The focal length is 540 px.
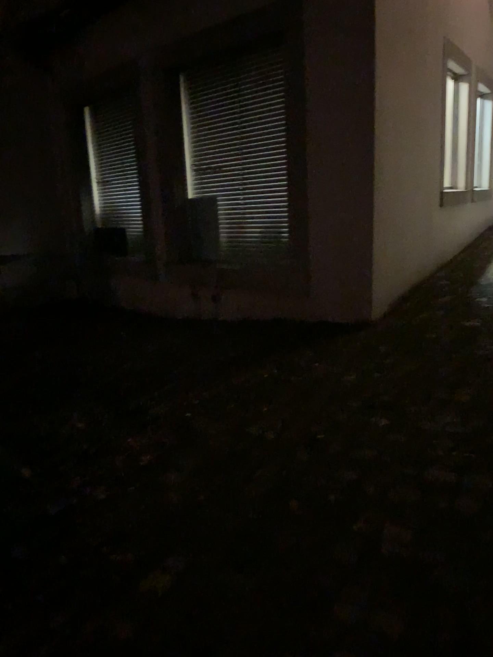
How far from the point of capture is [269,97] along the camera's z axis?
429 cm

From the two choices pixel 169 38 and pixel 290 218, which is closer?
pixel 290 218

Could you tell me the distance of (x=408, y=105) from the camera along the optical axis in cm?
418

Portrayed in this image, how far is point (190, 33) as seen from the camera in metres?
4.39

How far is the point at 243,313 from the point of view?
4.53 metres

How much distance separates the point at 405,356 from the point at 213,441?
4.25 ft

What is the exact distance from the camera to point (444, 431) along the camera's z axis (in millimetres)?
2312

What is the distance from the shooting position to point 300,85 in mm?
3793

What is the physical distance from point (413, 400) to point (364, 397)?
0.24 meters

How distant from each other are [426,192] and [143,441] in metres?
3.37

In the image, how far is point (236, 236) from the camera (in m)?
4.93

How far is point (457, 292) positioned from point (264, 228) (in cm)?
163

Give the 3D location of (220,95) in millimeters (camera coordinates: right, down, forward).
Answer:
(-212, -1948, 4680)

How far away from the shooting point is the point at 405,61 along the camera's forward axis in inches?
159

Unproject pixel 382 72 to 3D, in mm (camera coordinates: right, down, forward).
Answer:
(928, -1688, 3680)

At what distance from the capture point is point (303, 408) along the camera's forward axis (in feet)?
8.93

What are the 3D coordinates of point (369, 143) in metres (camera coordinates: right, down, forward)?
(0.81, -1.16, 3.56)

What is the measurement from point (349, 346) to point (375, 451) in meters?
1.28

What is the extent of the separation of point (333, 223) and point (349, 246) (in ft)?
0.69

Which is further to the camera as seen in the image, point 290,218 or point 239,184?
point 239,184
